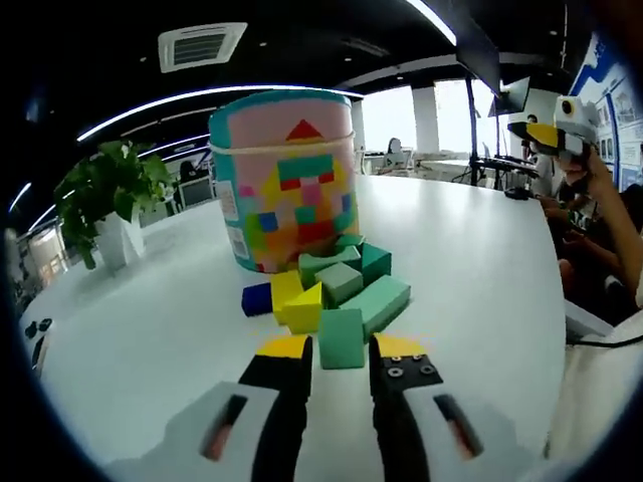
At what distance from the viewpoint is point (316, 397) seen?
4.08 inches

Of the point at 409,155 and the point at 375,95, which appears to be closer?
the point at 409,155

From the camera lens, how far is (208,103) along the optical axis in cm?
343.8

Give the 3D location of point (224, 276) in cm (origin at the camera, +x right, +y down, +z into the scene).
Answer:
(-14.5, 4.3, 24.6)

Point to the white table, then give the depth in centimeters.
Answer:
[482,271], 19.6 centimeters

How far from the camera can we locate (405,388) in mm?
61

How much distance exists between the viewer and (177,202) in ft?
7.076

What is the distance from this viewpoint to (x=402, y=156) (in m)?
3.031

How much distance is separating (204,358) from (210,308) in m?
0.070

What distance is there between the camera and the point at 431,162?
197.9 cm

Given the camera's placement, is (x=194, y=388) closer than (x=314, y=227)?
Yes

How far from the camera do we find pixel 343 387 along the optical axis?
109mm

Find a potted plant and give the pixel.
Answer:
(105,201)

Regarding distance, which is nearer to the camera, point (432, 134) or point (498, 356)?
point (498, 356)

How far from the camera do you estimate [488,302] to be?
15.2 centimetres

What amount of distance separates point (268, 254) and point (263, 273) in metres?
0.030

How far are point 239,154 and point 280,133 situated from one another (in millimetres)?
48

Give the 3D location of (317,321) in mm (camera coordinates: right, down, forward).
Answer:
(-13, 58, 150)

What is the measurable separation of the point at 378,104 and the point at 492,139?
3014 mm
